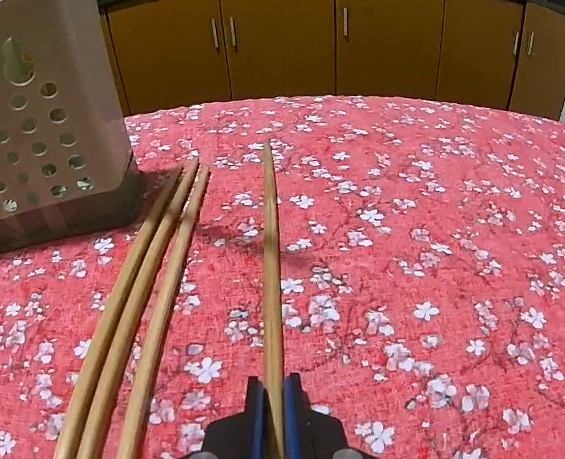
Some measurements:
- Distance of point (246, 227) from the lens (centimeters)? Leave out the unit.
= 19.3
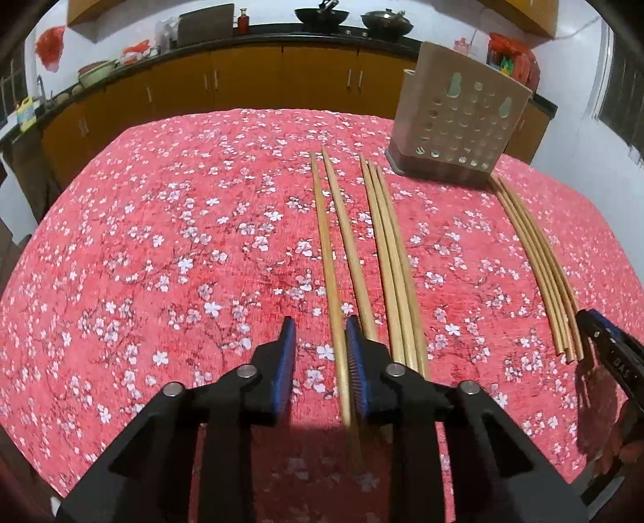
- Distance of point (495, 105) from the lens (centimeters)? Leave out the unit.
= 16.1
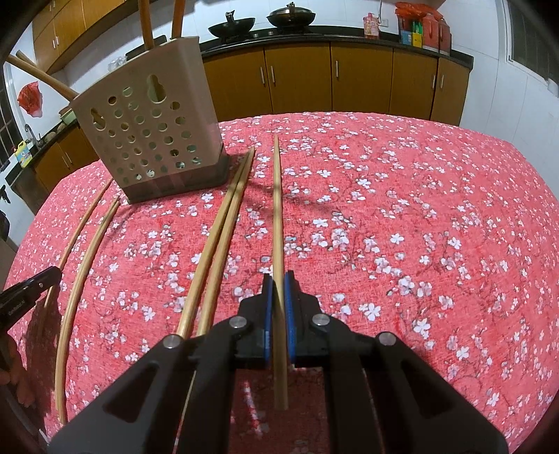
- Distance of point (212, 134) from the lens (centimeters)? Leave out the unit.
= 17.4
